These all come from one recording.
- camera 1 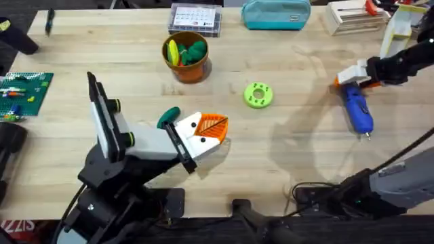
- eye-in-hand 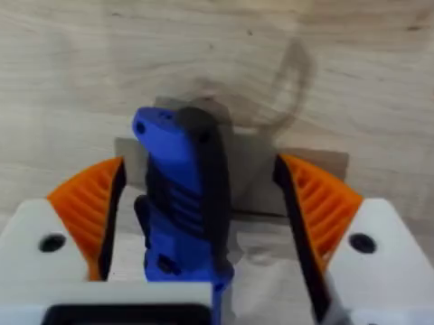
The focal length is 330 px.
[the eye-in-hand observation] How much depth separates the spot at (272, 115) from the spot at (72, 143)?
28 millimeters.

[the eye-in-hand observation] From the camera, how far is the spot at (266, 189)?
210 millimeters.

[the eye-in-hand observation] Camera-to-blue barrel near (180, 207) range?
175 millimeters.

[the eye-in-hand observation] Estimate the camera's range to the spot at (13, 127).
220 millimeters.

